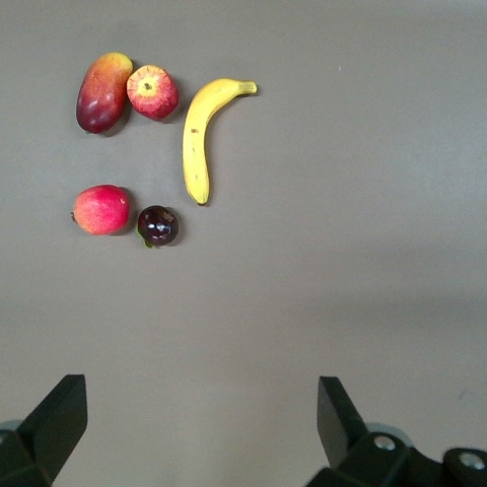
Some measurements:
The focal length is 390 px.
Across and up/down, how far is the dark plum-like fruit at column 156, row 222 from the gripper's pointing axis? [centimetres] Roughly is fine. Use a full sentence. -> Aligning the claw with the dark plum-like fruit at column 156, row 222 in the gripper's own frame takes 9 cm left and 6 cm up.
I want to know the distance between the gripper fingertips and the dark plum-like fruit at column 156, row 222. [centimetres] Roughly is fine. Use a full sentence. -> The distance separating the dark plum-like fruit at column 156, row 222 from the fingertips is 43 cm.
